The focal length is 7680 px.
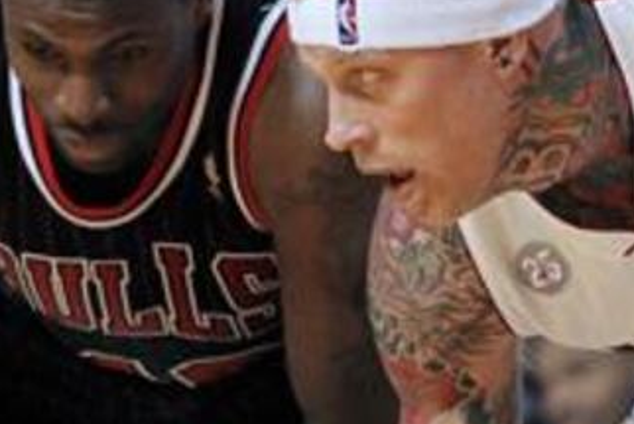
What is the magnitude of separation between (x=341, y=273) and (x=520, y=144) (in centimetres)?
107

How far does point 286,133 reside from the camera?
11.0 metres

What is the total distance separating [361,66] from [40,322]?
7.25 ft

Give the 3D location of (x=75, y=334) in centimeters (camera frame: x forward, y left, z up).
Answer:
(1172, 37, -19)

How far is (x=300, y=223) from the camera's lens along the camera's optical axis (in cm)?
1100

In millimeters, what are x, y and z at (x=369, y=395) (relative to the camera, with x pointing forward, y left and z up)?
(11280, -77, -269)

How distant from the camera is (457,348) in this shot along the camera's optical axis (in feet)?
35.0

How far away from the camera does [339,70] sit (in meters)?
9.89

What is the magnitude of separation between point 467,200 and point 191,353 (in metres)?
1.68

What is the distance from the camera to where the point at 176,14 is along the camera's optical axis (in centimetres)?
1073

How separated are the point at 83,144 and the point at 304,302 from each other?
518mm

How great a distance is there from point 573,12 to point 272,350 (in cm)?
163

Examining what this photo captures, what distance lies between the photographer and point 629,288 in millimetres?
10470

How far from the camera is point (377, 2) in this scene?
9816mm

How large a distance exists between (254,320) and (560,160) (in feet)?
4.72

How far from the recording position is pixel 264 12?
440 inches

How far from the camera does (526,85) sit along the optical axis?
1001 centimetres

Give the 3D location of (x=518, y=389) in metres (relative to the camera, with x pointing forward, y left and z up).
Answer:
(10.95, -0.29, -0.25)
